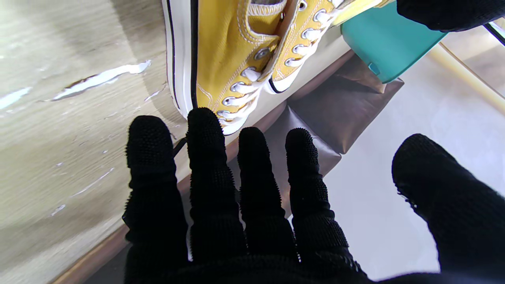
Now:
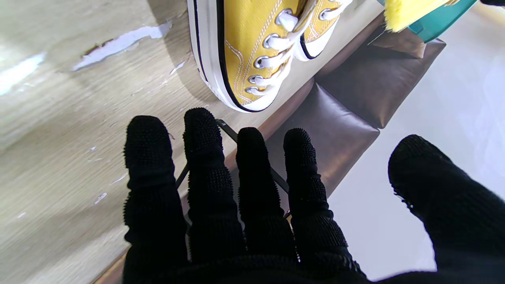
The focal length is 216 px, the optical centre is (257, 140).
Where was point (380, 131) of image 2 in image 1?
[342, 156]
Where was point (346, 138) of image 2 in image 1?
hidden
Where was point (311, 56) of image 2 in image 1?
[279, 91]
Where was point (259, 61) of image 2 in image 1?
[227, 100]
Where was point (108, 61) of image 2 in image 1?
[87, 92]
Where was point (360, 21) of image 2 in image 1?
[329, 57]
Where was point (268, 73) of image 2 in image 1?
[235, 108]
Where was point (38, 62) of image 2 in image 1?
[22, 94]
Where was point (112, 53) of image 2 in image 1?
[92, 85]
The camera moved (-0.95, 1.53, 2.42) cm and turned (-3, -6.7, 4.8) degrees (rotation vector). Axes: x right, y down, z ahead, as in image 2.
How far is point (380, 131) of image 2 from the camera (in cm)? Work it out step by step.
Match in image 1: (342, 156)
Lens distortion: small
Without the rotation = (342, 156) rotated by (3, 6.7, -4.8) degrees = (373, 137)
Shift in x = 373 - 380 = -7 px, too small to triangulate
Depth by eye ≈ 50.7 cm
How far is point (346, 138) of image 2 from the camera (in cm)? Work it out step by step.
Match in image 1: hidden, so can't triangulate
Depth by eye ≈ 50.3 cm
